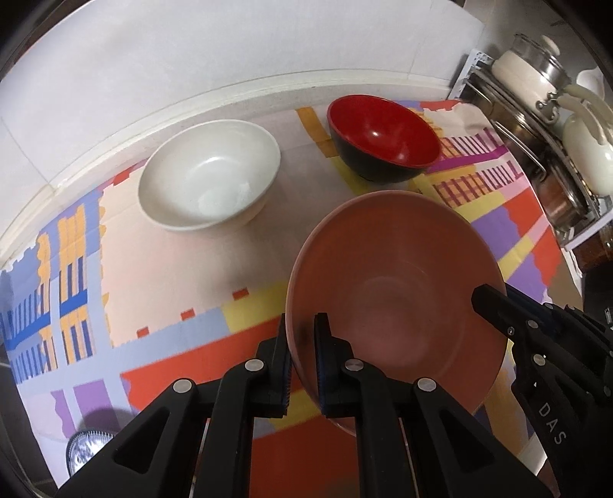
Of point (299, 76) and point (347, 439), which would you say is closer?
point (347, 439)

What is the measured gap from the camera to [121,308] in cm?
17.0

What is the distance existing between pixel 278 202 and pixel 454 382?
207mm

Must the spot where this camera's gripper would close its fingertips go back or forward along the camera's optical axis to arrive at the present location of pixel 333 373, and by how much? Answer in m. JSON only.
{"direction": "back", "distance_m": 0.059}

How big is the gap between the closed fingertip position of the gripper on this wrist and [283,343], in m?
0.043

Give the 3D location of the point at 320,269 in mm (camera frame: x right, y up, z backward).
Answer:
(9, -5, -125)

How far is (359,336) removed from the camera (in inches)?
5.30

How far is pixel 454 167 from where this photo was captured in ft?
0.892

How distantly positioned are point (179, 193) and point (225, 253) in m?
0.089

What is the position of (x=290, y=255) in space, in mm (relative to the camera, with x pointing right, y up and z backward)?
(-11, 5, -202)

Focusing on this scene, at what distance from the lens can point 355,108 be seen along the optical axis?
0.218m

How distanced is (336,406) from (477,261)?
12.0 cm

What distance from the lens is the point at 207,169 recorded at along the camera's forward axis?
0.729ft

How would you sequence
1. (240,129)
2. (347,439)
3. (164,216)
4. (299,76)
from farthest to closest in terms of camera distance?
(299,76), (240,129), (164,216), (347,439)

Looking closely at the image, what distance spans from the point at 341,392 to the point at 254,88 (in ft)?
1.028

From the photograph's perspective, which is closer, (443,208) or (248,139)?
(443,208)

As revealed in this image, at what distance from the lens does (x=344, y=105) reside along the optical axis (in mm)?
209

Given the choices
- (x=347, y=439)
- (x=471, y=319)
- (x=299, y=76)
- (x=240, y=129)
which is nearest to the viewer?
(x=471, y=319)

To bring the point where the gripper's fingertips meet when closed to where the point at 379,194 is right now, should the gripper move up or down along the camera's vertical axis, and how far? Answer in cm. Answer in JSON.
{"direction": "up", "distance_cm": 7.1}

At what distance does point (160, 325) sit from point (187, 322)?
0.027 m

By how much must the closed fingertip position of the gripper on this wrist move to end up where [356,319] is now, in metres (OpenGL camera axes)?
(0.032, -0.001, -0.006)

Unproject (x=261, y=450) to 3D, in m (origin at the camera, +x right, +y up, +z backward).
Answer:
(-0.033, -0.148, -0.138)

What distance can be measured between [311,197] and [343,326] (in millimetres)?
138

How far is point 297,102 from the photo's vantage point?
26.3 centimetres

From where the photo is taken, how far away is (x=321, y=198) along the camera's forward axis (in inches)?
8.92

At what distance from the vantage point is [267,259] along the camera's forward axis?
19.9 centimetres
